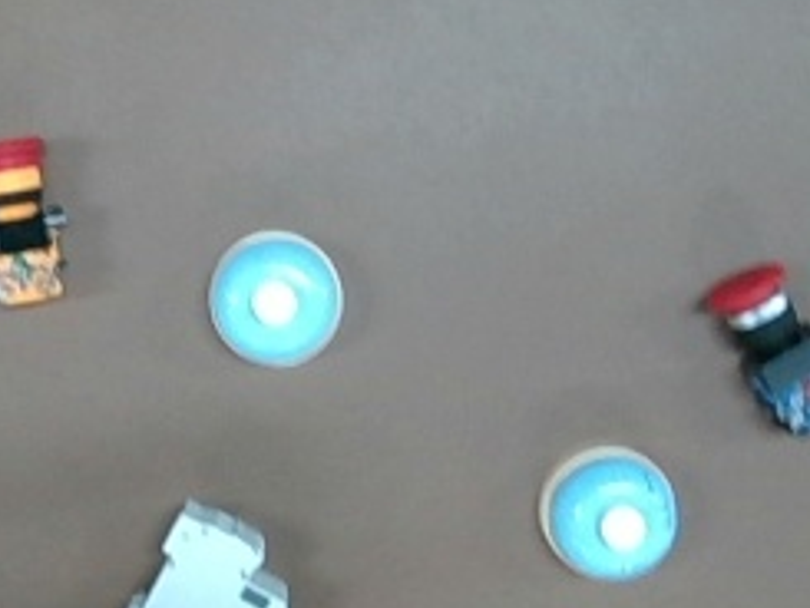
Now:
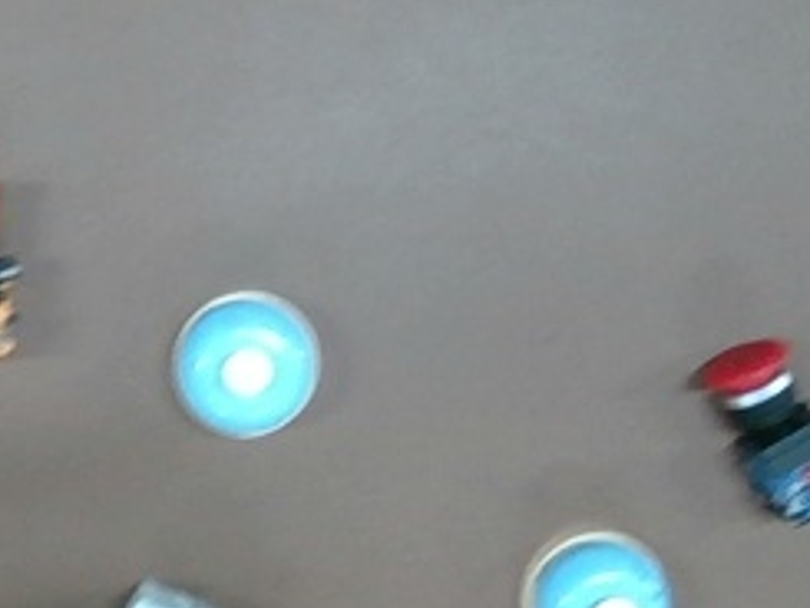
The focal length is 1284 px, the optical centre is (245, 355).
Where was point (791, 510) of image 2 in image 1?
[795, 424]
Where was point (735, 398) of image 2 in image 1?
[738, 317]
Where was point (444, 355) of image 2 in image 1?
[461, 286]
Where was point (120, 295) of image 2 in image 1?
[160, 239]
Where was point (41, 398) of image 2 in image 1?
[90, 334]
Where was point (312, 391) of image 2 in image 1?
[338, 321]
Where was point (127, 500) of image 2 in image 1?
[171, 427]
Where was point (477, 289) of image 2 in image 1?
[490, 223]
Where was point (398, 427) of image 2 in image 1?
[419, 354]
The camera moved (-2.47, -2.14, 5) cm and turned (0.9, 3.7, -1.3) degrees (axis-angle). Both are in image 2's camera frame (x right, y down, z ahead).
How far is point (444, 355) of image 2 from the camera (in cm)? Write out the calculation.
In image 1: (461, 286)
Lens distortion: small
Without the rotation = (461, 286) rotated by (-0.9, -3.7, 1.3) degrees = (378, 311)
Parallax in x = 378 - 444 = -66 px
Pixels from centre = 378 - 245 = 133 px
Depth = (focal length * move right - pixels from centre * move ahead) / parallax = (1284 * (-2.47) - 133 * 5) / (-66) = (-3171.48 - 665) / (-66) = -3836.48 / (-66) = 58.1 cm
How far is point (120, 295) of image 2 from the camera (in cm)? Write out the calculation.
In image 1: (160, 239)
Lens distortion: small
Without the rotation = (160, 239) rotated by (-0.9, -3.7, 1.3) degrees = (79, 256)
Parallax in x = 79 - 120 = -41 px
Pixels from centre = 79 - 245 = -166 px
Depth = (focal length * move right - pixels from centre * move ahead) / parallax = (1284 * (-2.47) - (-166) * 5) / (-41) = (-3171.48 - (-830)) / (-41) = -2341.48 / (-41) = 57.1 cm
